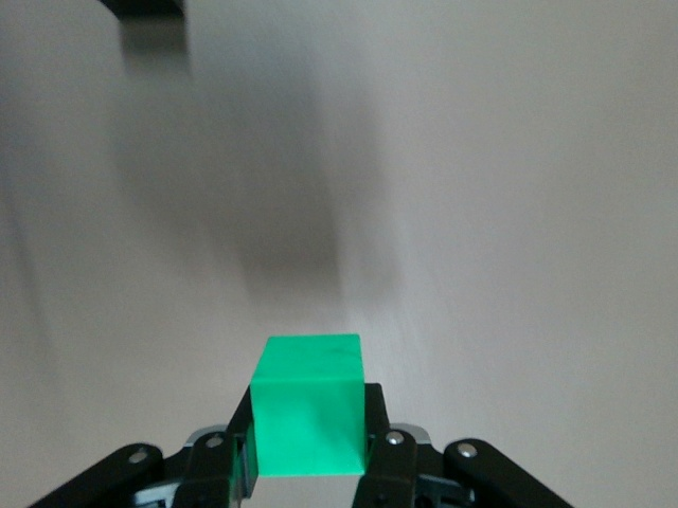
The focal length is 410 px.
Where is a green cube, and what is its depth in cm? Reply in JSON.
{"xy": [307, 386], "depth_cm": 12.2}
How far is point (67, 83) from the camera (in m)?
0.214
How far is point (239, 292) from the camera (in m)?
0.230
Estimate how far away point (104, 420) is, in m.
0.236
